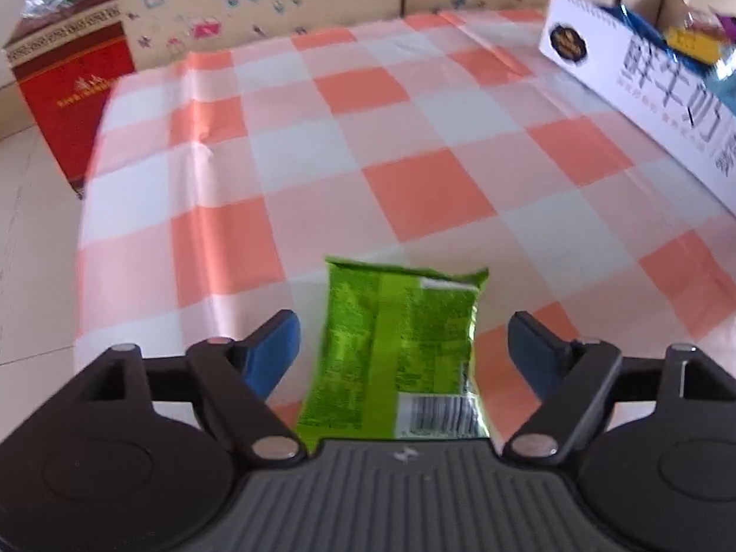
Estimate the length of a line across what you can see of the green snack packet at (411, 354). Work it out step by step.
Actual size ≈ 5.6 cm
Edge pixels: (320, 352), (471, 356)
Apparent size = √((471 - 320)² + (356 - 352)²) = 151 px
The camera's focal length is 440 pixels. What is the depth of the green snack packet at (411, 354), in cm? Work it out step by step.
Depth = focal length × actual size / apparent size = 440 × 5.6 / 151 = 16.3 cm
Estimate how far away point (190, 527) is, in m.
0.041
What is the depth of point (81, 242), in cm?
19.6
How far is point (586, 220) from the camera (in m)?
0.224
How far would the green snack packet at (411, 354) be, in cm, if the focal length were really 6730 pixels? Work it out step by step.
Depth = focal length × actual size / apparent size = 6730 × 5.6 / 151 = 249.6 cm
